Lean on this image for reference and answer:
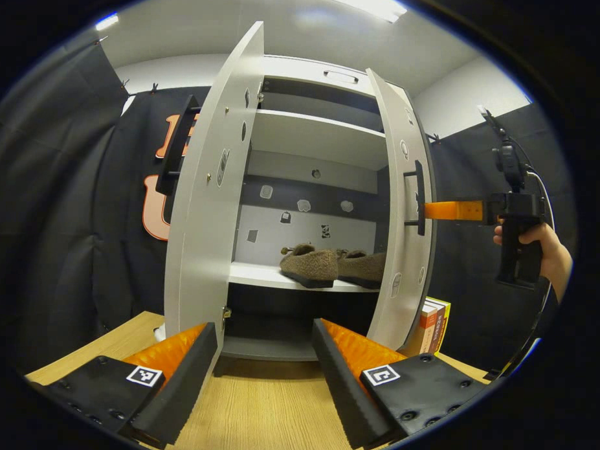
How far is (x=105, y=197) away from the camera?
2.009ft

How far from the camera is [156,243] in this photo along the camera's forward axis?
29.55 inches

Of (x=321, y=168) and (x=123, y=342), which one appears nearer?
(x=123, y=342)

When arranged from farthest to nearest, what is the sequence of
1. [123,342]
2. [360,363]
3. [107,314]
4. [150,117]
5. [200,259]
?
[150,117], [107,314], [123,342], [200,259], [360,363]

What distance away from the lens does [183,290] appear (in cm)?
14.2

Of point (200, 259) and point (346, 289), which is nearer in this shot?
point (200, 259)

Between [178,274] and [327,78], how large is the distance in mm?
719

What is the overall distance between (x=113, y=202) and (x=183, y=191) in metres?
0.910

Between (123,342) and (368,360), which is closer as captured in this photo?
(368,360)

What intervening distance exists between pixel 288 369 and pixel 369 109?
982 millimetres

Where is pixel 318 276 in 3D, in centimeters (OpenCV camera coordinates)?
(3.7, 11.1, 38.4)

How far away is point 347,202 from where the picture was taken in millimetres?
752

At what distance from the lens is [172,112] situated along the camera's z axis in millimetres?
812

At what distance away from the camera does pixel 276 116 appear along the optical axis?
0.495 meters

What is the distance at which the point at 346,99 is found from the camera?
0.579 metres

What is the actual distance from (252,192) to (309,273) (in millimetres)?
417

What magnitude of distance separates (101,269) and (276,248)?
0.802 meters

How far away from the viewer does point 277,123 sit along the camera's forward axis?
0.530 meters

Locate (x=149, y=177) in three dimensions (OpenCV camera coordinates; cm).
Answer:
(-67.4, -25.7, 73.8)

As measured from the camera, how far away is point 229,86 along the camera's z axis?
185mm

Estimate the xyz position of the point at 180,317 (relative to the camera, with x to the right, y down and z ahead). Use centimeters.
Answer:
(-9.5, 8.7, 13.3)

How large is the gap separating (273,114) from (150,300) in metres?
1.036

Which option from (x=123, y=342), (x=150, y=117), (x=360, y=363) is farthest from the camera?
(x=150, y=117)
